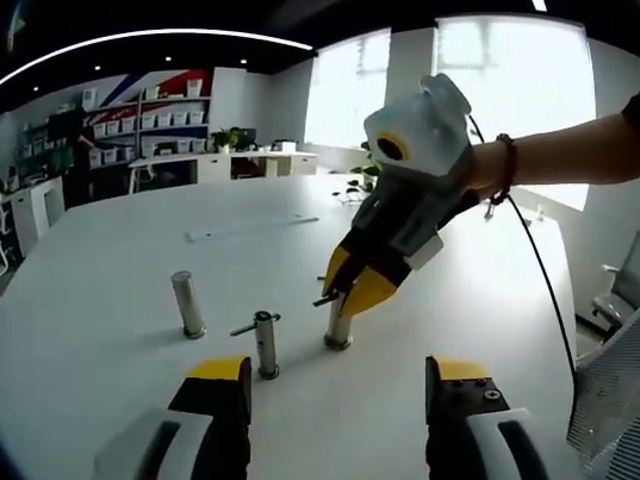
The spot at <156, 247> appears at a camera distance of 38.5 cm.
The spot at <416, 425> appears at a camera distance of 14.2 cm.
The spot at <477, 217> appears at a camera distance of 81.8 cm.
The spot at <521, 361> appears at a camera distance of 18.9 cm.
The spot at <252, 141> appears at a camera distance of 383.7 cm.
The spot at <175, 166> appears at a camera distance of 377.8 cm.
